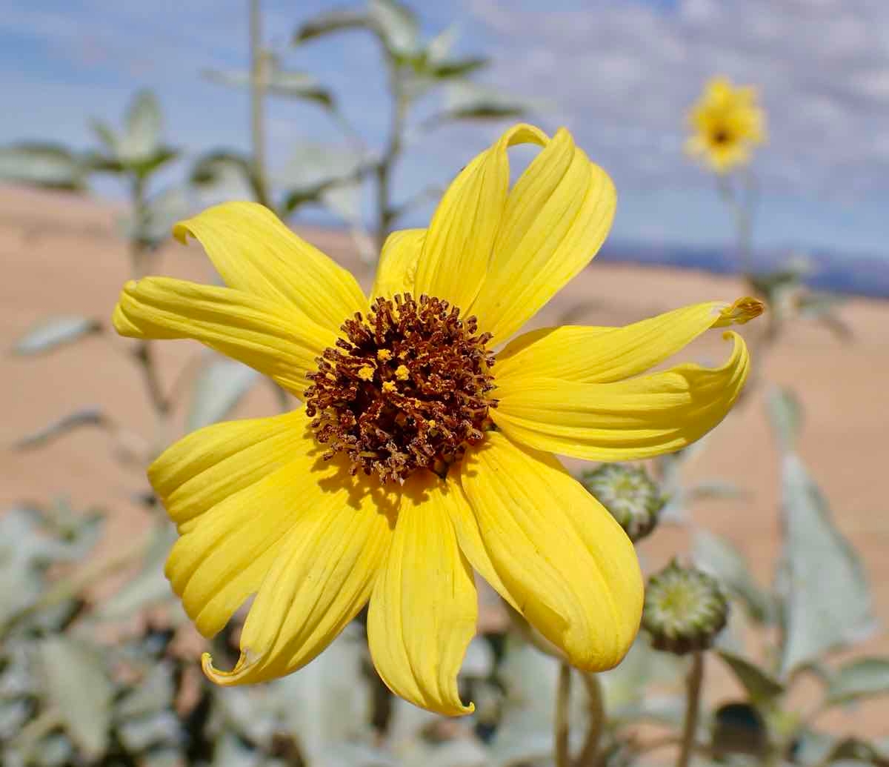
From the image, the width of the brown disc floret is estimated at 0.018m.
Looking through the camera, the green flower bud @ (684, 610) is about 0.147m away.
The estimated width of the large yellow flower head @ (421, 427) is 0.062m.
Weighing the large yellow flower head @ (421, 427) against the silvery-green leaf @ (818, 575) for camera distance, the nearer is the large yellow flower head.
